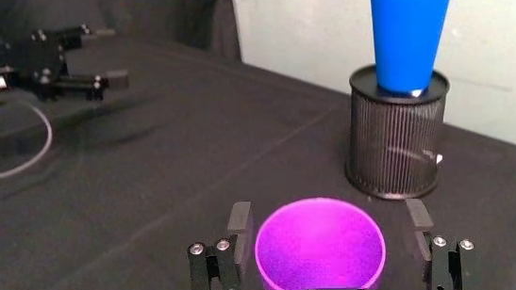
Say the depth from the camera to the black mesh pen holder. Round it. 31 centimetres
